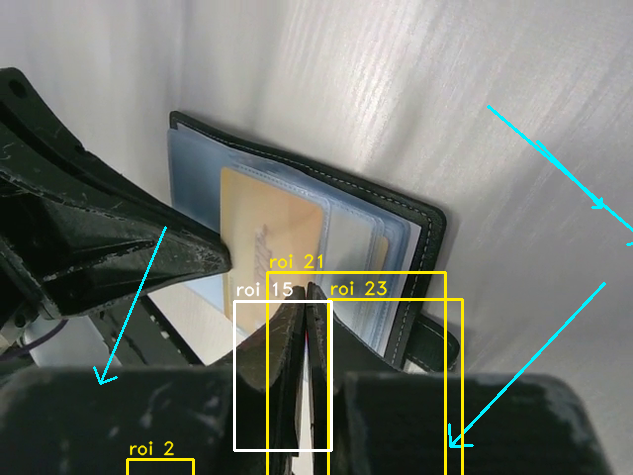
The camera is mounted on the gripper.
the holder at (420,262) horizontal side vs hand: right
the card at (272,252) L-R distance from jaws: left 15 mm
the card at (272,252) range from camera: 168 mm
